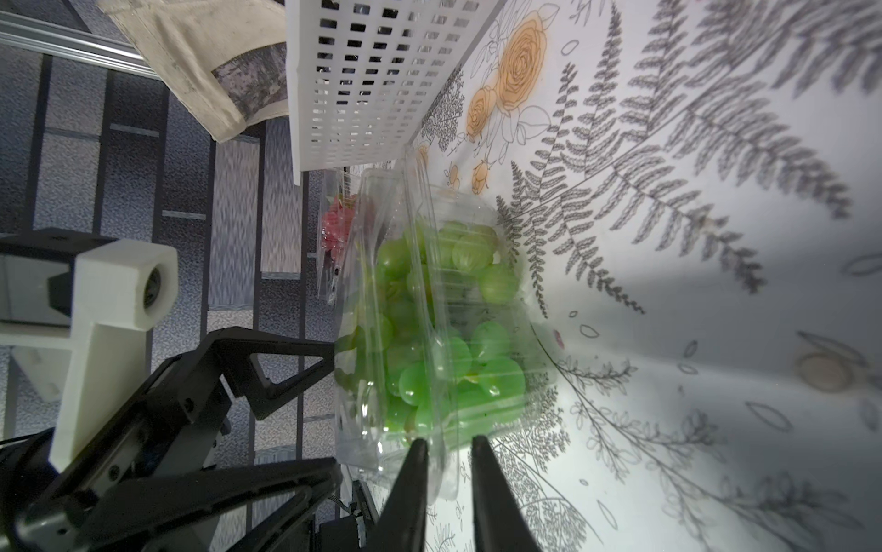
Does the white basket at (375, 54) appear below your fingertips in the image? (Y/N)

N

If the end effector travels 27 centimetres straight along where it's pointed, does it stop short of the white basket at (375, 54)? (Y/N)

N

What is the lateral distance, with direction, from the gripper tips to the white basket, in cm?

4.2 to the left

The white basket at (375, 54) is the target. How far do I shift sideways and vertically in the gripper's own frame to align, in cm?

4.2 to the left; 11.6 up

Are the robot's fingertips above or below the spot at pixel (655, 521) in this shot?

above

